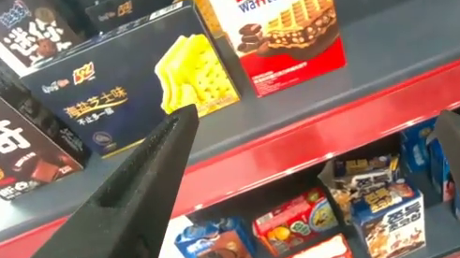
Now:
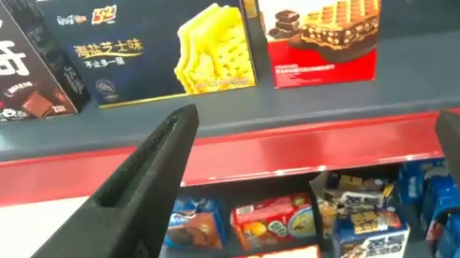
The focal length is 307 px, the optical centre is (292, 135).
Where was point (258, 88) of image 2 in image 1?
[242, 101]
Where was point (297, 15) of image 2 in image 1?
[259, 26]
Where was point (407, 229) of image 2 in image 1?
[420, 196]
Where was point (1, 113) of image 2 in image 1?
[14, 188]
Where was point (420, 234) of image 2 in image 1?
[436, 196]
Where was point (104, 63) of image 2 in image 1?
[95, 116]
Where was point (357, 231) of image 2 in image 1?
[374, 210]
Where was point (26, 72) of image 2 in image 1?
[27, 144]
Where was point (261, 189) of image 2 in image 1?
[275, 195]
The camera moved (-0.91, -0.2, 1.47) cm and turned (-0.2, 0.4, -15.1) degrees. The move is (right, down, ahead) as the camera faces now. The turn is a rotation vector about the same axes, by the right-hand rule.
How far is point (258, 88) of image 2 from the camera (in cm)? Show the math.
Match in image 1: (242, 101)
Lens distortion: small
With the camera's turn undone = (242, 101) rotated by (0.2, -0.4, 15.1) degrees = (251, 88)
Shift in x = 251 - 258 = -7 px, too small to triangulate
Depth: about 30.7 cm
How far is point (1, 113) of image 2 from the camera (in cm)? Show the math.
Match in image 1: (14, 188)
Lens distortion: too large to triangulate
Depth: about 30.7 cm
